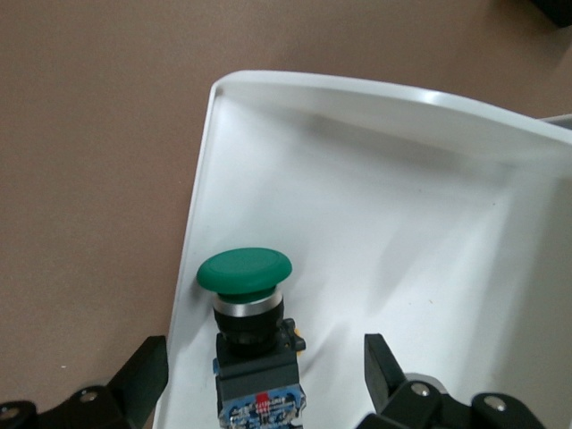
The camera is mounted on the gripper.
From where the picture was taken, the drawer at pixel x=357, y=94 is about 11.7 centimetres away.
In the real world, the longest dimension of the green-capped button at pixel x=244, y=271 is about 4.0 centimetres.
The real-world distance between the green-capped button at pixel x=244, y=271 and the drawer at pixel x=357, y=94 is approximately 8.2 centimetres.
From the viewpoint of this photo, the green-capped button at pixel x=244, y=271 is 14.5 centimetres away.
